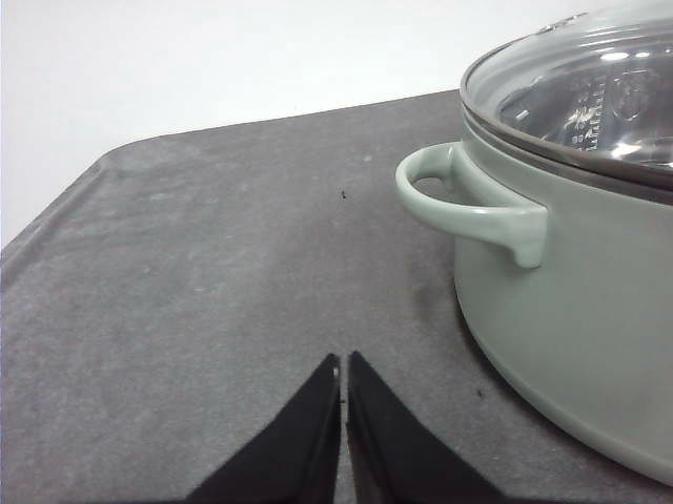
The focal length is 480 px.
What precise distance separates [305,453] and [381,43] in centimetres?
69.5

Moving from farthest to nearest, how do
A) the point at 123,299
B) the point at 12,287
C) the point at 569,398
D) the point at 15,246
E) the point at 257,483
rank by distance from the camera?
the point at 15,246 → the point at 12,287 → the point at 123,299 → the point at 569,398 → the point at 257,483

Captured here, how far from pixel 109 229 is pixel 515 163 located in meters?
0.445

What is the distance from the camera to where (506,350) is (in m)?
0.219

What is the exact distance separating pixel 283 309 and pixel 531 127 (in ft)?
0.657

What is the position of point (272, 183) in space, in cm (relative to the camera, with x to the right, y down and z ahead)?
(-8.6, -7.6, 53.1)

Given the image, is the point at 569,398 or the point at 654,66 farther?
the point at 654,66

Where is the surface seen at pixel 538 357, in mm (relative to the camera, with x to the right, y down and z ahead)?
(79, 44, 200)

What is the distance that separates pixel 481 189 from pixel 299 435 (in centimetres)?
13.4

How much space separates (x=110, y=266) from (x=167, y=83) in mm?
383

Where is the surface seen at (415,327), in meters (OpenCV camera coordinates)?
(0.042, 0.049, 0.305)

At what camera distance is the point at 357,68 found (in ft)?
2.312

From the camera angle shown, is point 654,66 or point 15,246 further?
point 15,246

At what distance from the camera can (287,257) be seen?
397 mm

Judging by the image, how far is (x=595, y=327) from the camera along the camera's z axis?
16.7 cm

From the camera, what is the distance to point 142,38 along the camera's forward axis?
67.4 cm

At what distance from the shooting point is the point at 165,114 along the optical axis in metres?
0.726

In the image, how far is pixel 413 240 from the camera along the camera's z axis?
390 millimetres

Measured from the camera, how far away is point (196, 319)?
34.5 centimetres

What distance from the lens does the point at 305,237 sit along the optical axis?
0.419 metres

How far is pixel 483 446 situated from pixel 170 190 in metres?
0.458

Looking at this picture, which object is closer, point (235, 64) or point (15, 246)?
point (15, 246)

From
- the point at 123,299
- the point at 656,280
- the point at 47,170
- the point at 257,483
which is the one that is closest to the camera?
the point at 257,483
